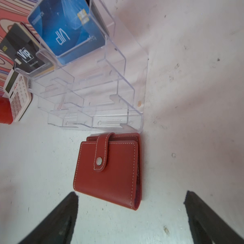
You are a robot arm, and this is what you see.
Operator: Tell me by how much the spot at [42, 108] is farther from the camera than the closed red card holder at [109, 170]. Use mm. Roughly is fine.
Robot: 198 millimeters
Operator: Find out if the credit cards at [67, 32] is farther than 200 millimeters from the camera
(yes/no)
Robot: no
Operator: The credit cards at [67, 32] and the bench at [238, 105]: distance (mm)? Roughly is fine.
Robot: 181 millimeters
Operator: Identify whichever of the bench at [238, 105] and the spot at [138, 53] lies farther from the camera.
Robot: the spot at [138, 53]
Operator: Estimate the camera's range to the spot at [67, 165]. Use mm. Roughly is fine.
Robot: 265 millimeters
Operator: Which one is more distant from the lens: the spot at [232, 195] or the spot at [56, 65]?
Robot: the spot at [56, 65]
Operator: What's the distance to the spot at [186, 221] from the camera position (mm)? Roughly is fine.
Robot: 127 millimeters
